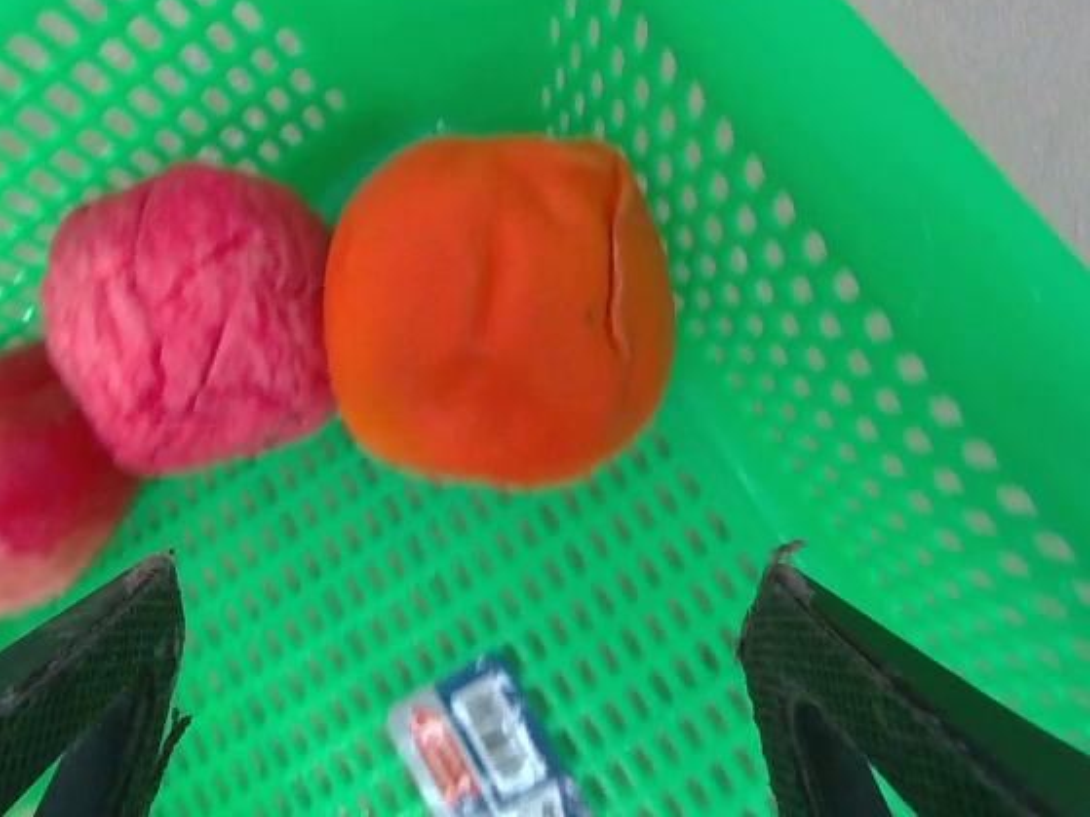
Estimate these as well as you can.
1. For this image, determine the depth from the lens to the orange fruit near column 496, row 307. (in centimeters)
Roughly 13.3 centimeters.
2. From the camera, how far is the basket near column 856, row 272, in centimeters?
Roughly 11.4 centimeters.
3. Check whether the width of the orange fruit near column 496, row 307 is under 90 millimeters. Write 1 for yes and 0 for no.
1
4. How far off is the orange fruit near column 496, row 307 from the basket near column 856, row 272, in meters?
Roughly 0.056 meters.
